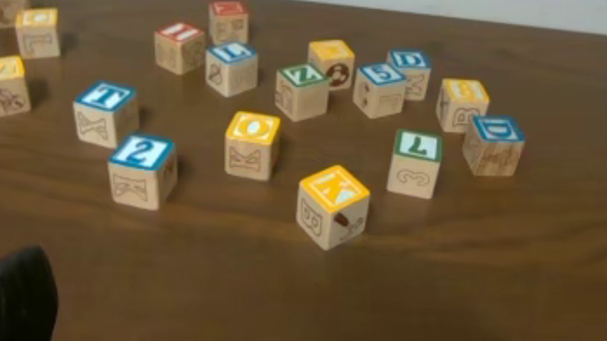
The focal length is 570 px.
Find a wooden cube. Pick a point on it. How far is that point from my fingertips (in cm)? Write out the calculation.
Where the fingertips would meet: pixel (332, 299), depth ≈ 9.5 cm
Wooden cube: pixel (143, 160), depth ≈ 32.0 cm
Forward = object depth - fingertip depth = 32.0 - 9.5 = 22.5 cm
Right of the fingertips ≈ -10.8 cm
Down from the fingertips ≈ 0.4 cm
Total distance = √(forward² + right² + down²) = √(22.5² + (-10.8)² + 0.4²) = 25.0 cm
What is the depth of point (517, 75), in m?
0.519
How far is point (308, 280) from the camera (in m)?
0.299
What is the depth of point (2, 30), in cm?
49.5
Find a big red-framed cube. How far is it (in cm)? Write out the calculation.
Location: (178, 40)
Opposite edges: (179, 23), (179, 73)
Size in pixels = 73 - 23 = 50 px
True size ≈ 4.2 cm
Depth = focal length · true size / size in pixels = 570 · 4.2 / 50 = 47.9 cm
